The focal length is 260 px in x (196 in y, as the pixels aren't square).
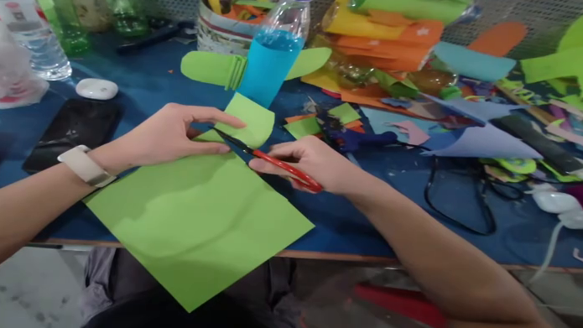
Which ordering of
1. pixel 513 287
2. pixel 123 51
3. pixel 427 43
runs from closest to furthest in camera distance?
pixel 513 287 < pixel 123 51 < pixel 427 43

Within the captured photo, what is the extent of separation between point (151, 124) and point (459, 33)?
63.9 cm

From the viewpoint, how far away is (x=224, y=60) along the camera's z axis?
0.341 metres

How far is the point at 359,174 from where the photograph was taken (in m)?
0.317

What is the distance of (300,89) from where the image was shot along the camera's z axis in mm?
519

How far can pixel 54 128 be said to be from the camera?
369 millimetres

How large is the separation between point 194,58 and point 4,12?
23.2 cm

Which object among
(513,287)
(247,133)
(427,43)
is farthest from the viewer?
(427,43)

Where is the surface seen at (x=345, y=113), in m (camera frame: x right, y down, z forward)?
(0.088, -0.119, 0.506)

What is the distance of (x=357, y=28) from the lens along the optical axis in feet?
1.733

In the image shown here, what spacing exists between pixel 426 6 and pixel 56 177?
62.2 centimetres

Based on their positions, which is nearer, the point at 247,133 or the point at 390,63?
the point at 247,133

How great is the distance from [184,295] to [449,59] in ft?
2.342

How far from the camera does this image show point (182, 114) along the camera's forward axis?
0.856 feet

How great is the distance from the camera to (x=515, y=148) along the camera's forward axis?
0.530 metres

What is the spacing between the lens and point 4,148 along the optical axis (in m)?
0.252

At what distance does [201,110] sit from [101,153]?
0.405 feet

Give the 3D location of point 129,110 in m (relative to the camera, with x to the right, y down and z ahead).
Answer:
(-0.251, -0.114, 0.358)

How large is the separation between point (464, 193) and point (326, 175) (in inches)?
11.45

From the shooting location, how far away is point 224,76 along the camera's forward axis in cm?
36.7

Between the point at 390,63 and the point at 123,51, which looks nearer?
the point at 123,51

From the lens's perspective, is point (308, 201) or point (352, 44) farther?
point (352, 44)

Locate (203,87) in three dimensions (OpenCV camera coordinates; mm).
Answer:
(-148, -174, 421)
